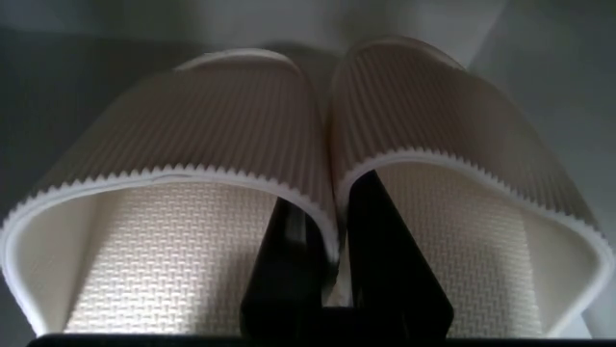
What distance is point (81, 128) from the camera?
19.8 centimetres

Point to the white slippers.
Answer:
(192, 145)
